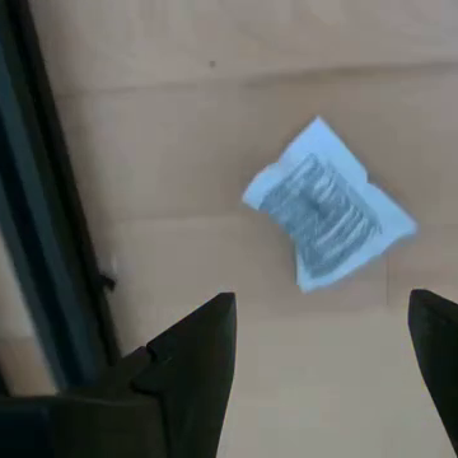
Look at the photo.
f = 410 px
Going by the picture, should the barcode be shifted right or left to make it less off-centre?
a) left
b) right
a)
Facing the same way as the lens, would the barcode be off to your right or left?
a) right
b) left
a)
